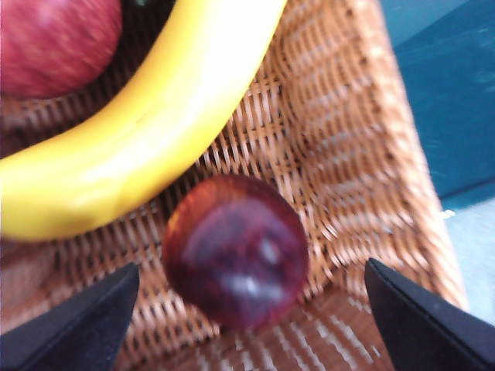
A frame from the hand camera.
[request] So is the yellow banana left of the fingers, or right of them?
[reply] Left.
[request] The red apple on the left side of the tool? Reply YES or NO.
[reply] YES.
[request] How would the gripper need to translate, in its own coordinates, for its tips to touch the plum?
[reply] 7 millimeters left, 7 millimeters up, 1 millimeter forward.
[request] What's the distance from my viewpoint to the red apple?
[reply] 116 millimeters.
